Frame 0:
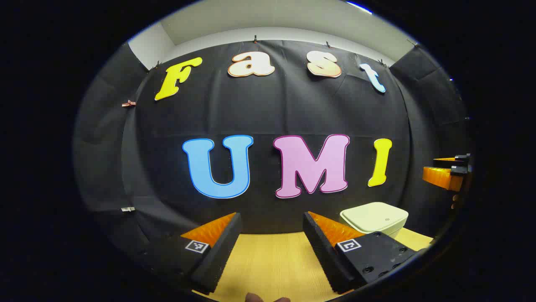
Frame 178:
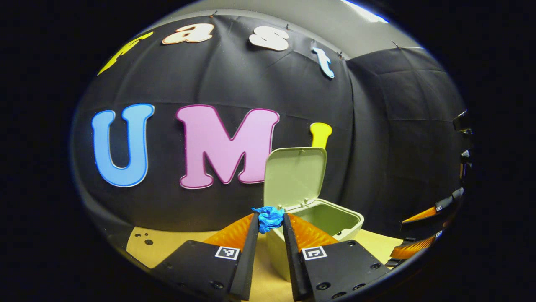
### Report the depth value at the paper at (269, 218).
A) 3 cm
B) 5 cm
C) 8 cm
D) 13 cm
D)

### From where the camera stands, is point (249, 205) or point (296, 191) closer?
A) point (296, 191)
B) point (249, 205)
A)

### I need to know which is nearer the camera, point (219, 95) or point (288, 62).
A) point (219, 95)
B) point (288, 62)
A)

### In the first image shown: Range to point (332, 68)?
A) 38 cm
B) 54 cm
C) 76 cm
B)

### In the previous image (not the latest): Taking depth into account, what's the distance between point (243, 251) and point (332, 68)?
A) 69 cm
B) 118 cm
B)

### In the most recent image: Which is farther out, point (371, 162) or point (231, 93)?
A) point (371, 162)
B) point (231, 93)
A)

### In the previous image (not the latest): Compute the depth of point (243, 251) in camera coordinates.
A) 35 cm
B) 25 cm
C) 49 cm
C)

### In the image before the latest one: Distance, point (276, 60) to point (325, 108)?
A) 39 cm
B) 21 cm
A)

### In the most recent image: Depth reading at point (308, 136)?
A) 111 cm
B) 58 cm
B)

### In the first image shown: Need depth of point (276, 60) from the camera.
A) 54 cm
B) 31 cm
A)

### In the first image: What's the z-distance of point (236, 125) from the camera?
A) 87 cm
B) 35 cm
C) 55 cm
C)

